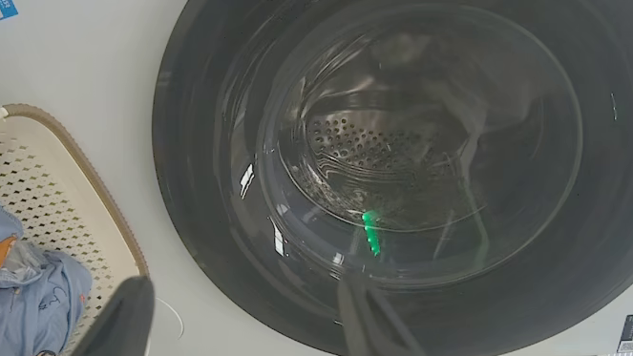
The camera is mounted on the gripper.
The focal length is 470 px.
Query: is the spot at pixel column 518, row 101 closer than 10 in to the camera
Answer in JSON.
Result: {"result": false}
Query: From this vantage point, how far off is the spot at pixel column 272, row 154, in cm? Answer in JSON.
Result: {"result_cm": 49.9}
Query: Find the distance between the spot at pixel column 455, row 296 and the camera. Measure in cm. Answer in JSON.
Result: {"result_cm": 52.6}
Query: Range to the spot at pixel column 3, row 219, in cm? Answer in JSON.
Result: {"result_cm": 42.5}
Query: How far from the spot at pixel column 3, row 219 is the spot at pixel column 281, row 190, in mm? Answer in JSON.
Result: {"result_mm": 283}
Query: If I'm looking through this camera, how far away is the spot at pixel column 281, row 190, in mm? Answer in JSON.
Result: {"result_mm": 528}
